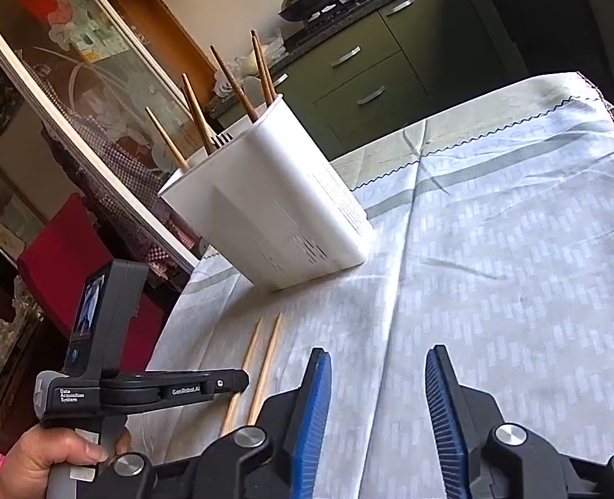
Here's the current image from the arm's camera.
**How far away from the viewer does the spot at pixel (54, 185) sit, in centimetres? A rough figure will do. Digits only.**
256

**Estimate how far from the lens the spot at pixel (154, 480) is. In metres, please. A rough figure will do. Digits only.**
0.07

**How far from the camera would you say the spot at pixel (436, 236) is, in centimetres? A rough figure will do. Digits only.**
32

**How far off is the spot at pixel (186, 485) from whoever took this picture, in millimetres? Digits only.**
70

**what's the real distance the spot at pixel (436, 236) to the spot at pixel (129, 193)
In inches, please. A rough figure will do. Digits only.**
37

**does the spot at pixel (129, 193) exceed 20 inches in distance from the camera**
yes

